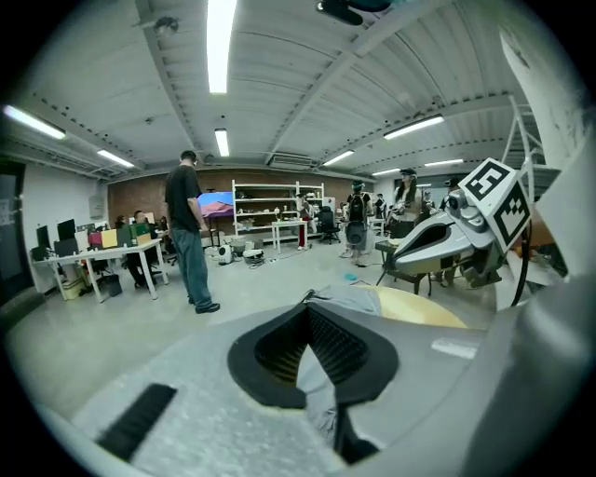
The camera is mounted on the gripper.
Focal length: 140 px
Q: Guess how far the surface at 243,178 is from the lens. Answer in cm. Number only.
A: 415.3
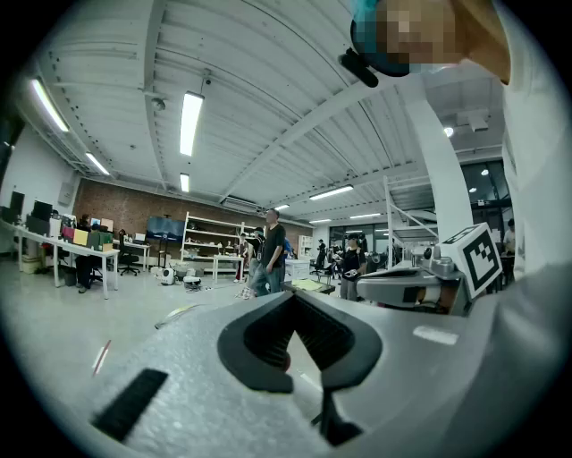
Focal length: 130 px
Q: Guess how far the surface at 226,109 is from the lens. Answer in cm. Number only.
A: 138.1
